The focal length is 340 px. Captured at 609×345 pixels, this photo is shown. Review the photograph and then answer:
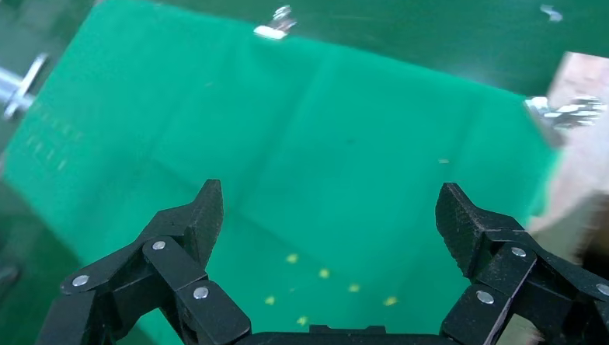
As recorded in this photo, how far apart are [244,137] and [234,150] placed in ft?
0.095

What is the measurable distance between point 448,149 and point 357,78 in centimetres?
17.6

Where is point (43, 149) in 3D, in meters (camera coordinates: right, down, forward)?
(-0.690, -0.060, 0.900)

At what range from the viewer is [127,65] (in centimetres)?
83.1

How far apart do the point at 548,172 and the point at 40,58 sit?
3.183 m

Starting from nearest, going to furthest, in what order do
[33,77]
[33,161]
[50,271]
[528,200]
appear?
1. [528,200]
2. [33,161]
3. [50,271]
4. [33,77]

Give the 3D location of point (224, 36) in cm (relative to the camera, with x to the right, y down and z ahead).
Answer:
(-16.5, -27.8, 69.6)

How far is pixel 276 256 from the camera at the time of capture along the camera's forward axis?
51.9cm

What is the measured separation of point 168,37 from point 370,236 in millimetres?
653

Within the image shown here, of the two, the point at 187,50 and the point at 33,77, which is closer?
the point at 187,50

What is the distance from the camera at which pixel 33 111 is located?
0.973 m

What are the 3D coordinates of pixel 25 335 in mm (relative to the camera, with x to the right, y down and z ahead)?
(-1360, 794, 1663)

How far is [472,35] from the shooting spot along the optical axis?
1.552ft

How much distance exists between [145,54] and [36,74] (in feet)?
7.590

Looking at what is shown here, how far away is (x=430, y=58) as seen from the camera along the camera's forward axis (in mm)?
490

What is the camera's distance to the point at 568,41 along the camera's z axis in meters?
0.416

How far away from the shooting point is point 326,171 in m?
0.510

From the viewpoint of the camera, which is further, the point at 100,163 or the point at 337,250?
the point at 100,163

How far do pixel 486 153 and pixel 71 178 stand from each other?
87.8 centimetres

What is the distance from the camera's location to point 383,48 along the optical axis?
53.3cm

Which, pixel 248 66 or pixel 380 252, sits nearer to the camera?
pixel 380 252

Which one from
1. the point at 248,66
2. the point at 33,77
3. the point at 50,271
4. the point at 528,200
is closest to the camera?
the point at 528,200

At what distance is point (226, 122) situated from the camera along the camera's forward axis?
0.630m
